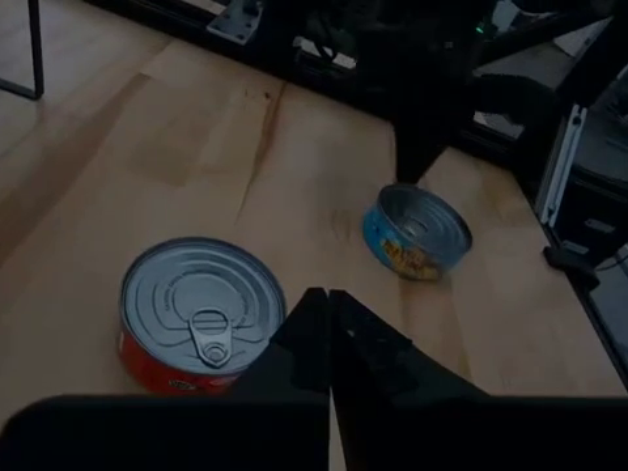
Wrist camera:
[request] Estimate how far from the lens point (317, 352) is. Report lengths in mm.
[reply] 71
[request] Tell me the distance from the camera to point (263, 300). Report lengths in mm.
[reply] 227
[request] What is the true 3D distance from point (202, 84) to point (263, 300), in mm?
[reply] 308
[request] Which sits further from the lens, point (577, 259) or point (461, 365)?
[reply] point (577, 259)
